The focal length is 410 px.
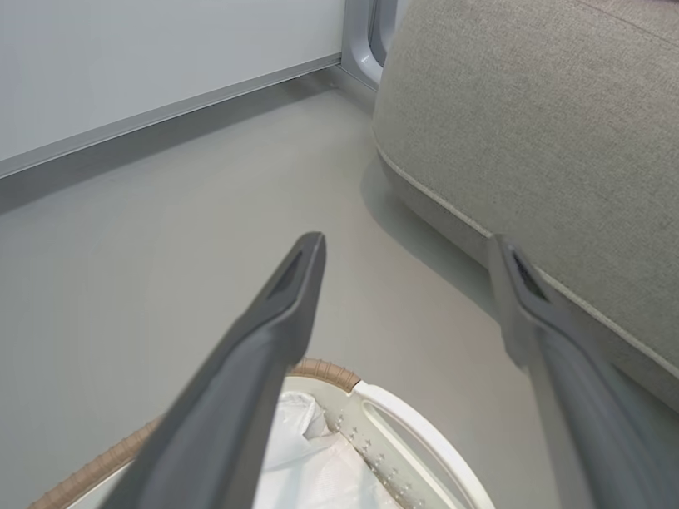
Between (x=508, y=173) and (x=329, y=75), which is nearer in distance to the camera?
(x=508, y=173)

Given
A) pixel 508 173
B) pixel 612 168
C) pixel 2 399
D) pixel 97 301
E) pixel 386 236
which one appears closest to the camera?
pixel 612 168

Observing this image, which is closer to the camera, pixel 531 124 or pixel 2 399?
pixel 531 124

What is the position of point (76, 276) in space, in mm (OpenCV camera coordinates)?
(-272, 22, 457)

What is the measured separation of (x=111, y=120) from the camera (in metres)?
0.485

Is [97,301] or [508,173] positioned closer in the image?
[508,173]

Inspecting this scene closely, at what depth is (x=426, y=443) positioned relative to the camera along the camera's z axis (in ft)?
0.760

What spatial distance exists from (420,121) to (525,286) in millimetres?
320

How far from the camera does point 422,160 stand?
39.7cm

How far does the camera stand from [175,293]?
455mm

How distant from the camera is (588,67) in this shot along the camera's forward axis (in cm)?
25.4

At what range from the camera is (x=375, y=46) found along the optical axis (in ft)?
2.180

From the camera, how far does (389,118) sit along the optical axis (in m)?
0.411

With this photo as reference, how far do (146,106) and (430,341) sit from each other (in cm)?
43.3

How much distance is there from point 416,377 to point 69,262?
0.388 metres

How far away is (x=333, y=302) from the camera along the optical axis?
0.461 meters

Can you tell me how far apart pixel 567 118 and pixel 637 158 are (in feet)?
0.186

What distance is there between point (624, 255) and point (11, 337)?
0.550 metres

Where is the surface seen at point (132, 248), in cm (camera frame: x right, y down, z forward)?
(-22.8, -0.8, 48.3)

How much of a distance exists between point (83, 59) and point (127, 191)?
16.1 cm

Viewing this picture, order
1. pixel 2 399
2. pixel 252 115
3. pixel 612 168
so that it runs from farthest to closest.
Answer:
pixel 252 115 > pixel 2 399 > pixel 612 168

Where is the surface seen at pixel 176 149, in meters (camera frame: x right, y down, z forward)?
(-0.224, -0.148, 0.586)

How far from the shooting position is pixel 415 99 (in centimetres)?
36.7
